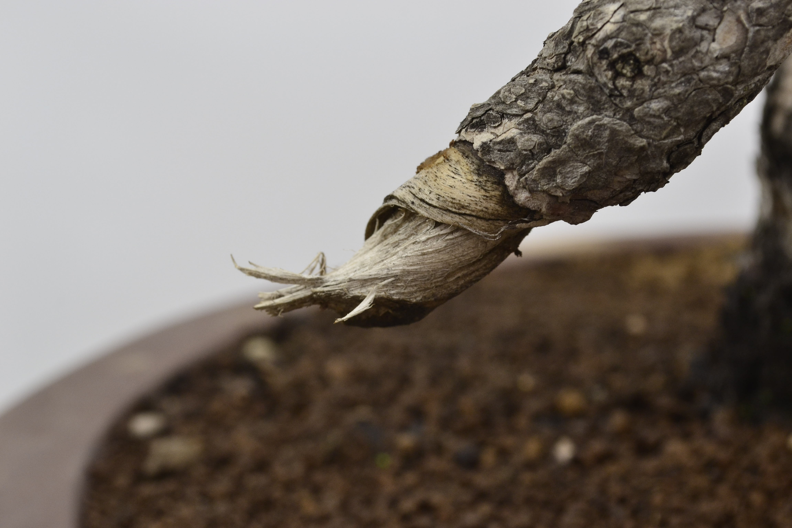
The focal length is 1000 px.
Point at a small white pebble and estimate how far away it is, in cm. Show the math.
Pixel: (172, 454)
Edge pixels: (143, 464), (202, 443)
Size in the image = sqrt((202 - 143)^2 + (464 - 443)^2) = 63 px
Real size: about 1.0 cm
Distance from the camera = focal length * real size / size in the image = 1000 * 1.0 / 63 = 15.9 cm
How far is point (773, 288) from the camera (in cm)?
14.7
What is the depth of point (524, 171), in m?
0.103
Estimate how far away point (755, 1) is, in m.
0.099
